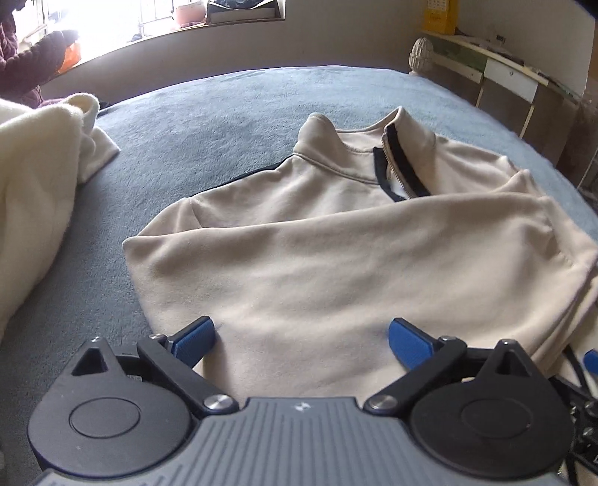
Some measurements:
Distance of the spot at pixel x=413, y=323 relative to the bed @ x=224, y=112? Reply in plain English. The real-world distance between the bed @ x=224, y=112 and the spot at pixel x=413, y=323 is approximately 401 millimetres.
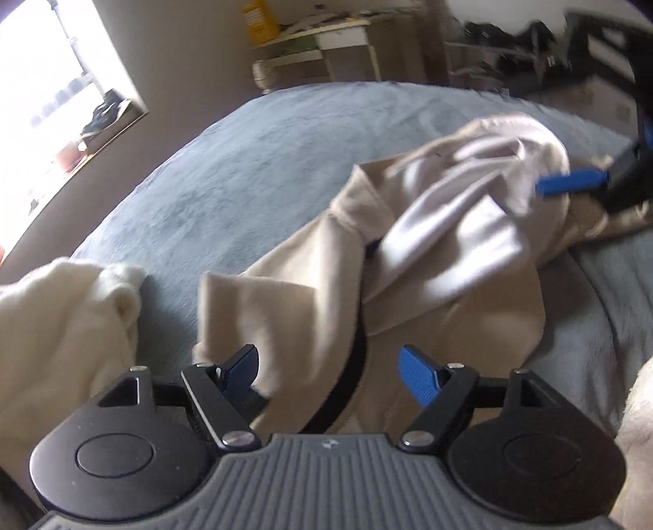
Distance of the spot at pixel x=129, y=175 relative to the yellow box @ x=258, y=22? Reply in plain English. The real-world distance between the yellow box @ x=258, y=22 and the spot at pixel x=129, y=175 is approximately 1075 millimetres.
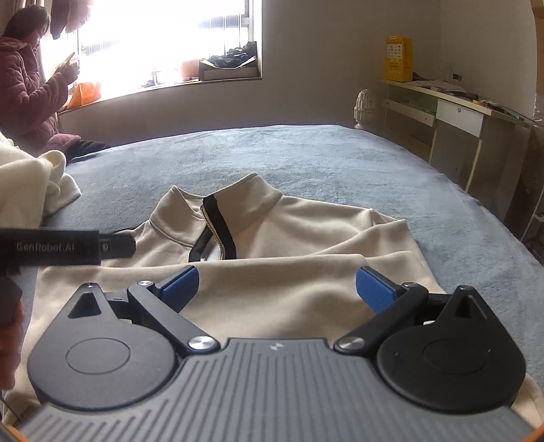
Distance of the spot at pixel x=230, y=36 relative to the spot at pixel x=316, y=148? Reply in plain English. The real-world distance between the spot at pixel x=316, y=148 and the spot at pixel x=230, y=36 is approximately 1744 millimetres.
